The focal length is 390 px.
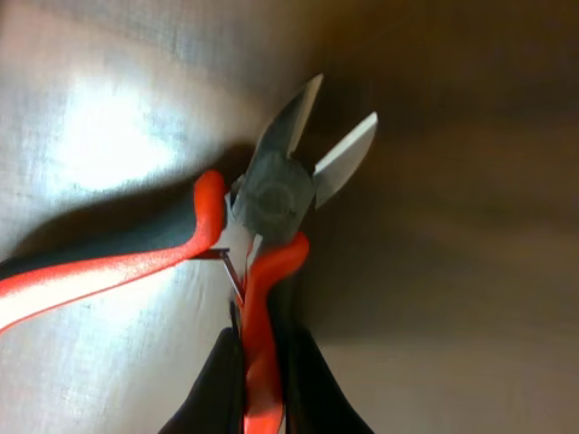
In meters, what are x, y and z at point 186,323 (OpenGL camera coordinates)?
(-0.025, -0.026, -0.094)

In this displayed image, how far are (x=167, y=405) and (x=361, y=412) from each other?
5.8cm

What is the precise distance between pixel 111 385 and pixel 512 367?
111mm

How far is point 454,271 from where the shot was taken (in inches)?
3.57

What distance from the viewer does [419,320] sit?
0.099 metres

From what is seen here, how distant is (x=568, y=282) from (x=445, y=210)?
0.036m

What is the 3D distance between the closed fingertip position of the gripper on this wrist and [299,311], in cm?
1.5

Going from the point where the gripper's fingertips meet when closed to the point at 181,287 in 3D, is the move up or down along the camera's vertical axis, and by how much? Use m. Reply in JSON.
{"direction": "up", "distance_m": 0.018}

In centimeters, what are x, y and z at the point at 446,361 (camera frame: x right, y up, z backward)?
(4.1, -3.8, -10.6)

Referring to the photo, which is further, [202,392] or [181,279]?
[181,279]

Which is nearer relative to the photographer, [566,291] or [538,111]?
[538,111]

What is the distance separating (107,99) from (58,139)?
0.014m

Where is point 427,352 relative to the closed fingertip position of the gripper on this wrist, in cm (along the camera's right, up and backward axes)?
(4.3, -0.1, -1.0)

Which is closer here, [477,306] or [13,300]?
[13,300]

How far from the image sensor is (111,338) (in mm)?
100

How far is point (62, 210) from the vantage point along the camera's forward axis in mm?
83

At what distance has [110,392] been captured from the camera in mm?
112

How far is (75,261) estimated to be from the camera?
0.074 meters

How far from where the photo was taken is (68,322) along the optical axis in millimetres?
96

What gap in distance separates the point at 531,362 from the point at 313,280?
0.064 metres

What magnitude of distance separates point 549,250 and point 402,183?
1.46 inches

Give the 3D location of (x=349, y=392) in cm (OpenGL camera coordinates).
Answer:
(1.7, -5.0, -11.4)

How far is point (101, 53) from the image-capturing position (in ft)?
0.218

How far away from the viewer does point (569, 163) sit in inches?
3.04

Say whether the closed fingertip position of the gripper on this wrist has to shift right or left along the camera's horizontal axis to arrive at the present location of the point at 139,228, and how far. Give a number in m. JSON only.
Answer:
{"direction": "left", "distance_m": 0.023}
